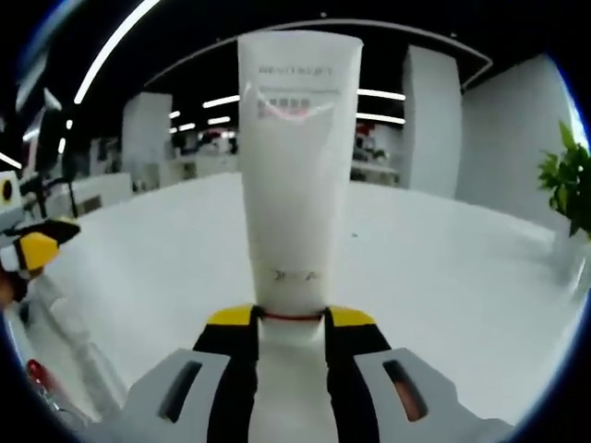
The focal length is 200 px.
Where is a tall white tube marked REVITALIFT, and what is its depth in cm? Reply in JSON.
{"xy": [288, 260], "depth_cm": 8.5}
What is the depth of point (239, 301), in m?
0.155
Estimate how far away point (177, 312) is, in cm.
13.1
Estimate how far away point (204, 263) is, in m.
0.204
